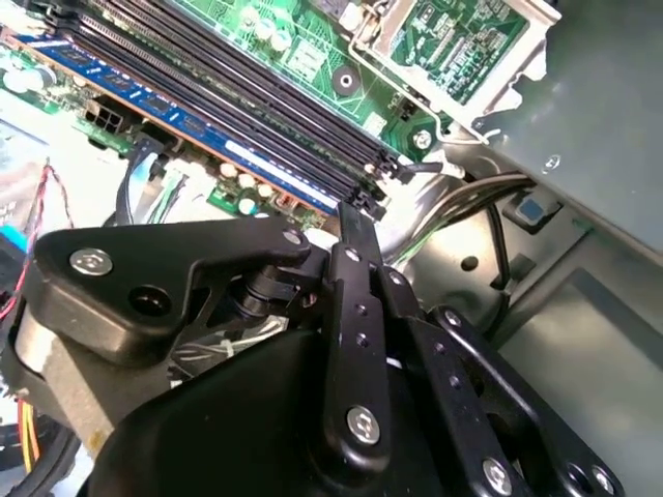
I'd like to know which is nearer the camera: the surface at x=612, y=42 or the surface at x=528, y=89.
surface at x=612, y=42
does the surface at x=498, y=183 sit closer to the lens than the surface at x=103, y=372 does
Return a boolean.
false
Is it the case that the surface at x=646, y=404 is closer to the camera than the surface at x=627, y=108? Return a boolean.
false
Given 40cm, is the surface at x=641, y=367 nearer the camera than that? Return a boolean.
true
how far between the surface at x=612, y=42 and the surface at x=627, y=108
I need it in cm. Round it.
3
